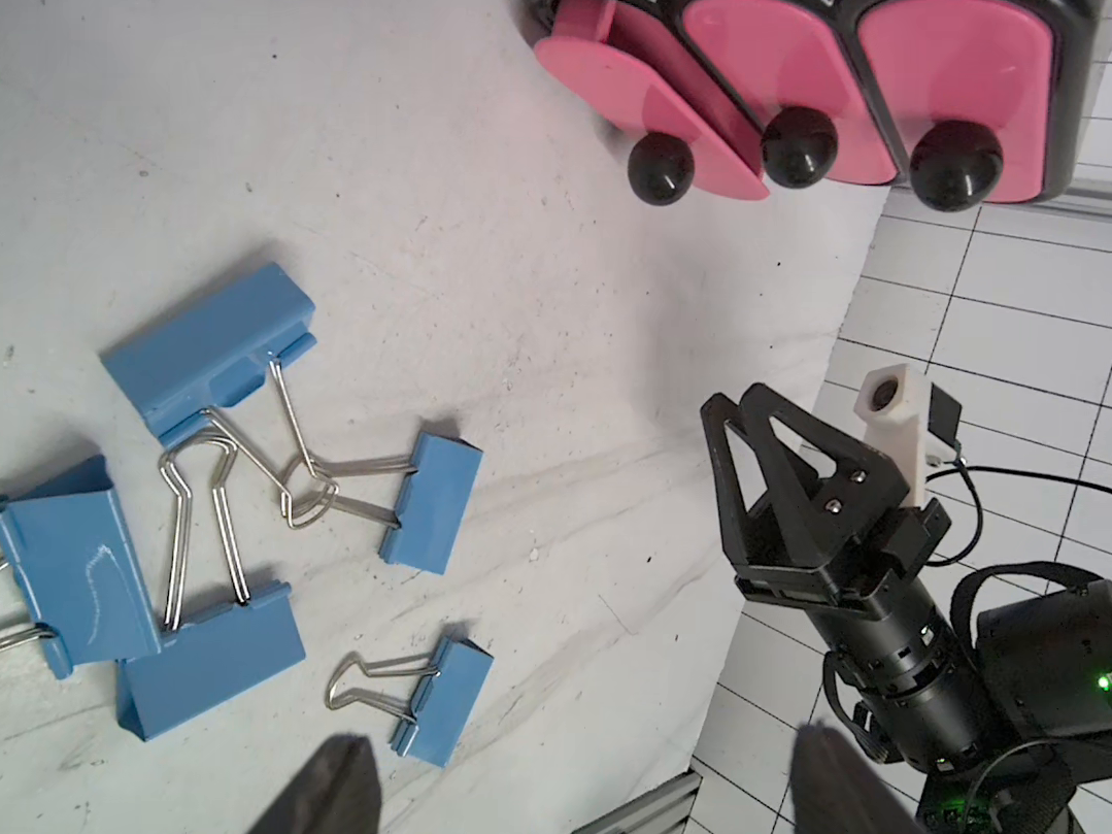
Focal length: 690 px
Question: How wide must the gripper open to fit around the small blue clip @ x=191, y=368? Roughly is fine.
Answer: 3 cm.

